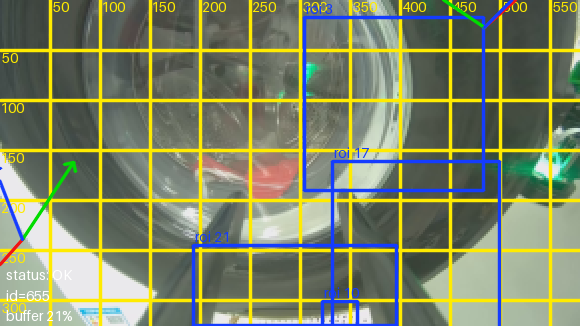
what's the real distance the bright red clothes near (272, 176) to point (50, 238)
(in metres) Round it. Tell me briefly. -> About 0.32 m apart.
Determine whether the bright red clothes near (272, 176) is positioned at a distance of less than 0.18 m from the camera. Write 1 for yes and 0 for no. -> 0
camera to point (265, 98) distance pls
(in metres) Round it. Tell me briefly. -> 0.33 m from the camera.
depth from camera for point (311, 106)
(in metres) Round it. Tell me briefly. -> I'd estimate 0.33 m.
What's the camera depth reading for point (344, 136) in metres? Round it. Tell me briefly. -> Roughly 0.33 m from the viewpoint.
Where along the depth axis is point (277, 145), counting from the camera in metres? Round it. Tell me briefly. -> Looks like 0.35 m.
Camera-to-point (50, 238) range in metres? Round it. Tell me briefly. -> 0.30 m from the camera.
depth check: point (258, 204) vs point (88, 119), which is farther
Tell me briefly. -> Point (258, 204) is further away.
